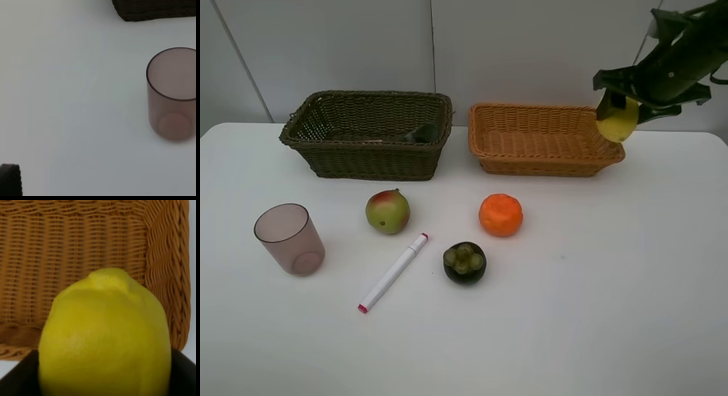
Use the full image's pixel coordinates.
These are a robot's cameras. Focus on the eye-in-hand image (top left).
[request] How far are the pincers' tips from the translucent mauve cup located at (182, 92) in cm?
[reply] Approximately 23 cm.
